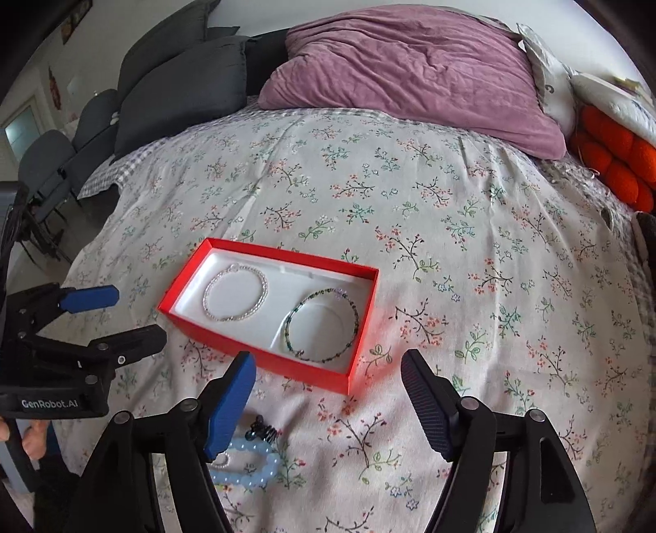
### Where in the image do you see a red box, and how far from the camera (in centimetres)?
column 263, row 357, 18 centimeters

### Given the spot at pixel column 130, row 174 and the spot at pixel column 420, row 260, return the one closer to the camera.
The spot at pixel column 420, row 260

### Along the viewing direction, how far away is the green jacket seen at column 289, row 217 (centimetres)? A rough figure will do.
This image doesn't seem to have a green jacket in it.

